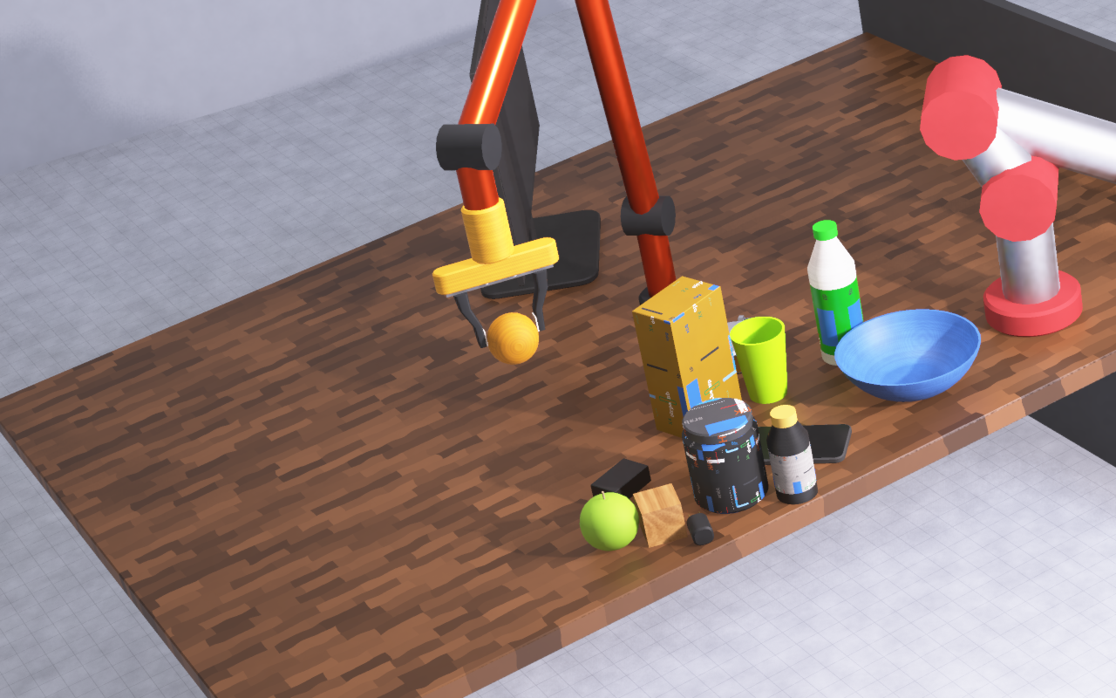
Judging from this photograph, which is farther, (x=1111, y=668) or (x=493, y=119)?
(x=1111, y=668)

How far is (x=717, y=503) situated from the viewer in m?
2.923

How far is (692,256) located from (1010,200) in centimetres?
58.6

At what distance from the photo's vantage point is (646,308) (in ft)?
9.976

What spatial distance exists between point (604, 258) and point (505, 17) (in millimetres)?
726

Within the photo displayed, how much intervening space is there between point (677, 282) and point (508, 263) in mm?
295

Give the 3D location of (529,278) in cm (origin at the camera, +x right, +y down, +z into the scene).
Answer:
(-4.0, -10.0, 352.7)

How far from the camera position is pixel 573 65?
5.732 meters

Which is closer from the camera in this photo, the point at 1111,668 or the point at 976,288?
the point at 976,288

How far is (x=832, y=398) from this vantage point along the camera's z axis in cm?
311.1

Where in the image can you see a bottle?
(791,457)

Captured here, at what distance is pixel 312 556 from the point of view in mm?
3033

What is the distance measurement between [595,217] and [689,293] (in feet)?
2.040

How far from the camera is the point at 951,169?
3.583 meters

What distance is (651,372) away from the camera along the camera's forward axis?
10.092 feet

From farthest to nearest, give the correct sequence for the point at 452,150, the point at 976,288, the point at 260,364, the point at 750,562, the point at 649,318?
1. the point at 750,562
2. the point at 260,364
3. the point at 976,288
4. the point at 649,318
5. the point at 452,150

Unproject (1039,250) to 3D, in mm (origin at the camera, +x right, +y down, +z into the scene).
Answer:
(603, -123, 3108)

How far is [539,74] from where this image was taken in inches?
225.46
